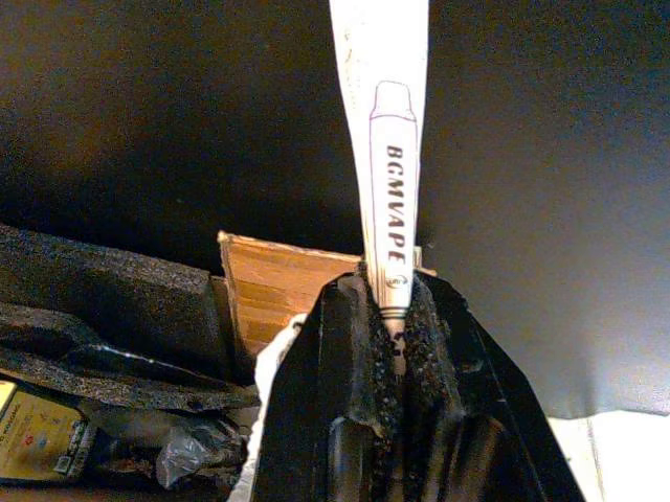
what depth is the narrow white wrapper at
0.078 m
